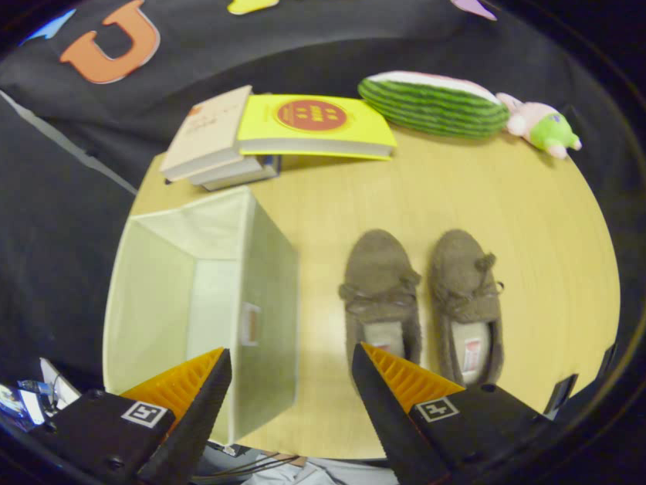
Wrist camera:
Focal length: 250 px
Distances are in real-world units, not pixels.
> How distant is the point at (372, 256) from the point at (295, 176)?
26.4 cm.
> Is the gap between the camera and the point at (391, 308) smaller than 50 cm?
Yes.
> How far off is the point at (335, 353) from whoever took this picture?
31.3 cm.
